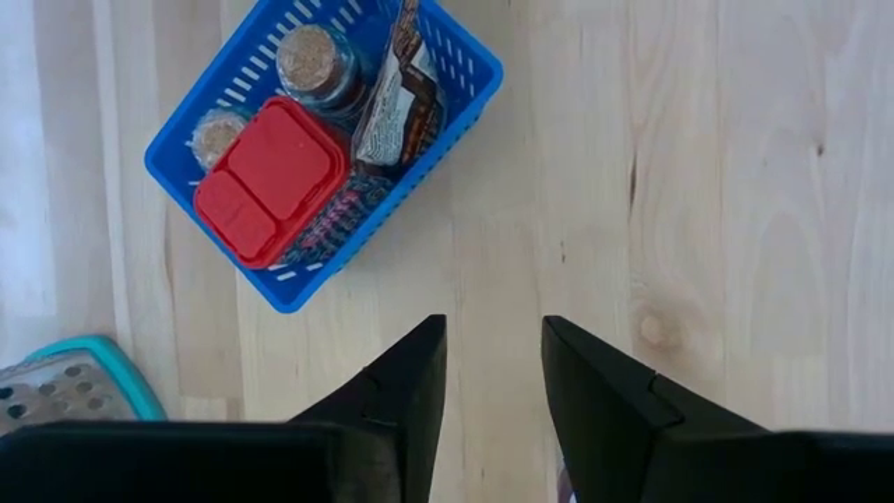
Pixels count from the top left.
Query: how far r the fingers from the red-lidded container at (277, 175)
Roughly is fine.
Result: The distance separating the red-lidded container from the fingertips is 5 in.
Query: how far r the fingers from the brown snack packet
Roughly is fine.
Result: The distance separating the brown snack packet from the fingertips is 5 in.
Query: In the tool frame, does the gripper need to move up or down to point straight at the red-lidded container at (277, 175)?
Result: For pointing at the red-lidded container at (277, 175), the required vertical shift in the end effector's frame is up.
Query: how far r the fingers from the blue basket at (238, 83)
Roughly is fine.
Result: The distance separating the blue basket at (238, 83) from the fingertips is 8 in.
